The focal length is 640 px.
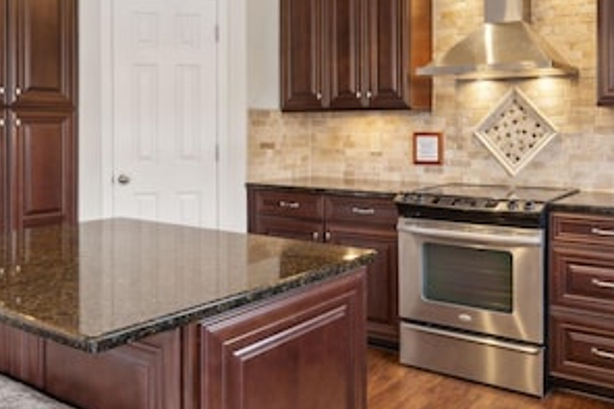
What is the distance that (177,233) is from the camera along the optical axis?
2.26 meters

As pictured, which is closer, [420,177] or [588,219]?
[588,219]

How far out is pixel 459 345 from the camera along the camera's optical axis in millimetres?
3245

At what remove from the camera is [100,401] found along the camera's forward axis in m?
1.63

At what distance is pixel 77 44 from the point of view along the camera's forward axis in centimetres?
381

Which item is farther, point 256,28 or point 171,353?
point 256,28

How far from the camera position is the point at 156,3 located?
12.8 feet

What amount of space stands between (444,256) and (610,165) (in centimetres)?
105

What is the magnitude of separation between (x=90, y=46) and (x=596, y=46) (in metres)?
2.85

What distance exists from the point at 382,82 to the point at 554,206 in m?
1.39

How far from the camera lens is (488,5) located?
11.3ft

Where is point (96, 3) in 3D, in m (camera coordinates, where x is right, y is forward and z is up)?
(-1.21, 3.82, 1.19)

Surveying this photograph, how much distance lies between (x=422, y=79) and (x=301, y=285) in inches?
99.0

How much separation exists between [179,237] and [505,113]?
2285mm

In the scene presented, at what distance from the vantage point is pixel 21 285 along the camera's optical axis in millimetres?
1610

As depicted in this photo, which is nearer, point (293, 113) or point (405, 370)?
point (405, 370)

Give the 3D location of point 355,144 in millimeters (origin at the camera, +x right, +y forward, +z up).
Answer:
(350, 4438, 428)

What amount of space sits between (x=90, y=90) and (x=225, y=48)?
0.81 meters

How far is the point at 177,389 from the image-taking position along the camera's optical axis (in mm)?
1457

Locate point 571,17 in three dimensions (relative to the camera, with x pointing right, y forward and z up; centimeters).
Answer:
(148, 335, 104)

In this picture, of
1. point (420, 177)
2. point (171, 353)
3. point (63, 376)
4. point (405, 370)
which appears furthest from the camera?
point (420, 177)

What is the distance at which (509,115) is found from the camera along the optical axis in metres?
3.67

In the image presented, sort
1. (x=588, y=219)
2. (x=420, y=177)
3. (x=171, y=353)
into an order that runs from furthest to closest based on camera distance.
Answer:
(x=420, y=177) → (x=588, y=219) → (x=171, y=353)
